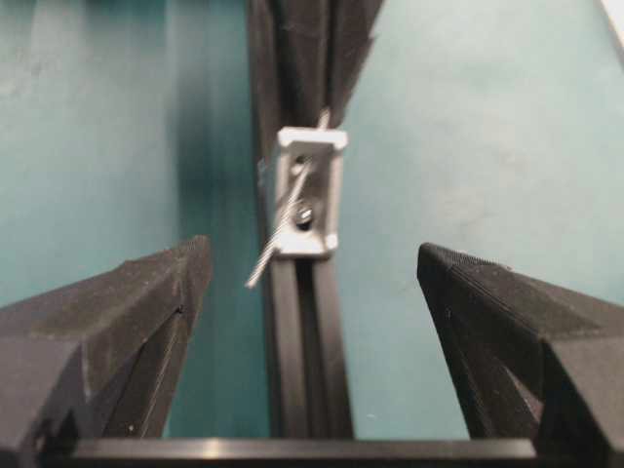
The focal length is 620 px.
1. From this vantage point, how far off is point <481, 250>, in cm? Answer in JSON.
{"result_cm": 24.9}
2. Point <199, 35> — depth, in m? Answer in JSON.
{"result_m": 0.273}
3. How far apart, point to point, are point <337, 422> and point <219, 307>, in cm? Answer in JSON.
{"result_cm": 6.5}
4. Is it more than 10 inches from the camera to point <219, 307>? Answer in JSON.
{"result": false}
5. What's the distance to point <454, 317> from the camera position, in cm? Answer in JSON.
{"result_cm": 13.9}
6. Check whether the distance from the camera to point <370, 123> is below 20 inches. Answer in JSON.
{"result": true}
